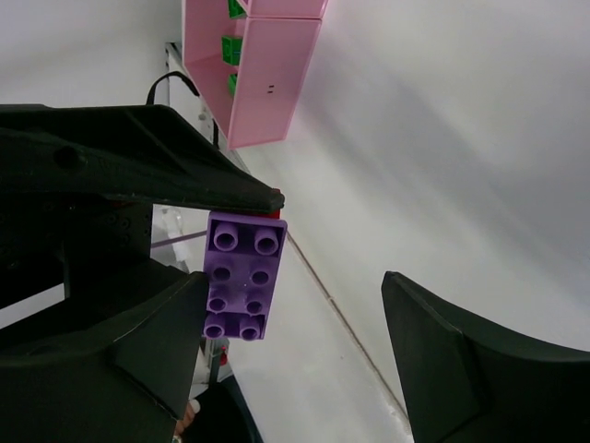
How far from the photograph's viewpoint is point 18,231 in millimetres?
147

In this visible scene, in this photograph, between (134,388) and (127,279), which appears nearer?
(134,388)

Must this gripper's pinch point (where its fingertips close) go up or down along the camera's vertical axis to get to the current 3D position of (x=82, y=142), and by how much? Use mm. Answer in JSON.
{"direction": "up", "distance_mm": 56}

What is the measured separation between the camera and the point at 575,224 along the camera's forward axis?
198 millimetres

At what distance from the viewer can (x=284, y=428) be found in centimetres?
72.3

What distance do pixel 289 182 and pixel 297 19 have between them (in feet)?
0.61

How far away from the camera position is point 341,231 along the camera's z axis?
15.31 inches

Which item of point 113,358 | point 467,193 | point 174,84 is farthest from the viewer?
point 174,84

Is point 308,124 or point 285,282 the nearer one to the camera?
point 308,124

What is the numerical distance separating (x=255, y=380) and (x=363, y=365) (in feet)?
1.56

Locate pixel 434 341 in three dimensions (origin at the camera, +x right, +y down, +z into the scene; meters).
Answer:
(0.035, 0.030, 0.094)

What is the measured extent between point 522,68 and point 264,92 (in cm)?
24.1

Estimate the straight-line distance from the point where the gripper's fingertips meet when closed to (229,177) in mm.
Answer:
52

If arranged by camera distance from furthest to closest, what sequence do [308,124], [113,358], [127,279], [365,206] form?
[308,124], [365,206], [127,279], [113,358]

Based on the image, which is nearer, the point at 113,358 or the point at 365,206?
the point at 113,358

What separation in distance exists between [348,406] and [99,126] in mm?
438

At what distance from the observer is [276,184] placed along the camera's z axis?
49.3cm

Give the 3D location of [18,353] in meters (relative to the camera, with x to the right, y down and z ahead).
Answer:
(-0.054, 0.024, 0.069)

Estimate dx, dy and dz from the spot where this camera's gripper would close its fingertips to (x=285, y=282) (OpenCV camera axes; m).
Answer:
(-0.022, 0.062, 0.389)

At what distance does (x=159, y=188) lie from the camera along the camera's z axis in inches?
5.41

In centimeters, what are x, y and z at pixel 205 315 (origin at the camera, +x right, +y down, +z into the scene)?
(-4.2, 3.8, 15.7)

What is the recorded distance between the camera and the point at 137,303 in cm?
17.8

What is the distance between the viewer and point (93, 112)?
0.481 ft

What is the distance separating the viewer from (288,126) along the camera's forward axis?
0.43 meters

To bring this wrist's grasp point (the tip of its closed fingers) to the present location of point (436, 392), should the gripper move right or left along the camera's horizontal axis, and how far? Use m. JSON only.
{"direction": "right", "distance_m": 0.038}

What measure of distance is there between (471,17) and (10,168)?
248mm

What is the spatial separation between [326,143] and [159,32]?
23.26 inches
